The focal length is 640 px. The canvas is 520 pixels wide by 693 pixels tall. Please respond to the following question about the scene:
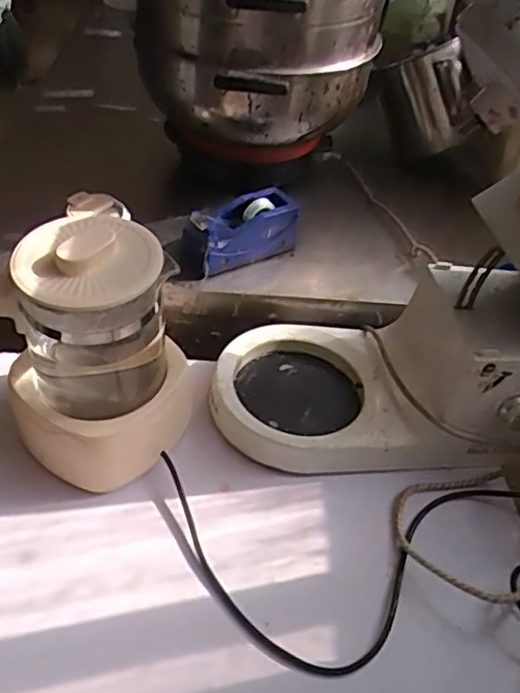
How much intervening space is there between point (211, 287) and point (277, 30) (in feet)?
1.038

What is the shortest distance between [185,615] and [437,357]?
363mm

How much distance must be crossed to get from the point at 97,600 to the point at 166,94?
0.643 meters

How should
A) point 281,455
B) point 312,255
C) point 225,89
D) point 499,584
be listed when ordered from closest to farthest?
1. point 499,584
2. point 281,455
3. point 225,89
4. point 312,255

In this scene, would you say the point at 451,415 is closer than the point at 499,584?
No

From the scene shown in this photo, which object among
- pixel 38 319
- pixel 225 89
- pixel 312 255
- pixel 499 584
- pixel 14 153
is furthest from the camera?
pixel 14 153

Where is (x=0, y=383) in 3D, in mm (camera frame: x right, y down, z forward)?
(-304, 43, 739)

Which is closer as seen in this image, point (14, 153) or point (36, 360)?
point (36, 360)

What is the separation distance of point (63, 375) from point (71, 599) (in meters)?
0.200

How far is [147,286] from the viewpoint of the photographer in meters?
0.526

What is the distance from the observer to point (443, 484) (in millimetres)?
698

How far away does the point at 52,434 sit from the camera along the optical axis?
0.600 meters

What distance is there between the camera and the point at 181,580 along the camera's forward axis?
599mm

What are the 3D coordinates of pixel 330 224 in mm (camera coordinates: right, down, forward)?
(108, -189, 975)

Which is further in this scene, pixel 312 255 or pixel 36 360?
pixel 312 255

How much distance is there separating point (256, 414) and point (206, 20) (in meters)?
0.505

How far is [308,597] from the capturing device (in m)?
0.598

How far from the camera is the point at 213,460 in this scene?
70.3 centimetres

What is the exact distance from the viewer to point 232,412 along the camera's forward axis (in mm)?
690

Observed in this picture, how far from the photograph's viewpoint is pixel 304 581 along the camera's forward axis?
608 mm

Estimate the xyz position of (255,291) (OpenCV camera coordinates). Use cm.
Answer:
(-0.6, -7.1, 80.8)

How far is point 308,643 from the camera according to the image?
56.6 cm

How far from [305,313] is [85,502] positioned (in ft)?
1.181
